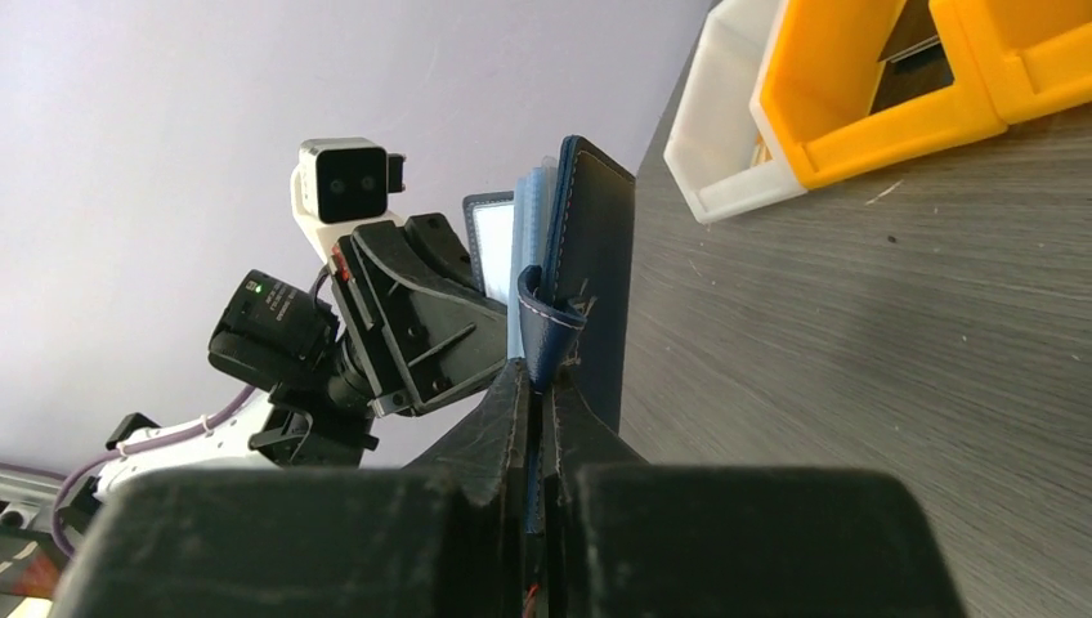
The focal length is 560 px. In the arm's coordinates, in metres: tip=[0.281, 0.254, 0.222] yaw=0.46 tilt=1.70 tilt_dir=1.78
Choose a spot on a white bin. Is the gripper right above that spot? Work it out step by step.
White bin: pixel (729, 183)
Where the gripper would land: (1032, 575)
Offset right in the image ≈ 0.015 m (as if seen from straight overhead; perspective puts the point's pixel left of the landing spot)
Offset up in the image ≈ 0.287 m
Image right, in the arm's axes = (cos(yaw), sin(yaw)) = (cos(0.46), sin(0.46)) = (0.896, 0.444)
Image up, in the arm's axes = (-sin(yaw), cos(yaw)) = (-0.444, 0.896)
Move = offset right × image right + offset up × image up = 0.015 × (0.896, 0.444) + 0.287 × (-0.444, 0.896) = (-0.114, 0.264) m
Goal = tip + move = (0.281, 0.254) + (-0.114, 0.264) = (0.167, 0.518) m
Distance to move = √((-0.114)² + 0.264²) = 0.288 m
Lined up (within 0.02 m)? 0.288 ≥ 0.02, so no
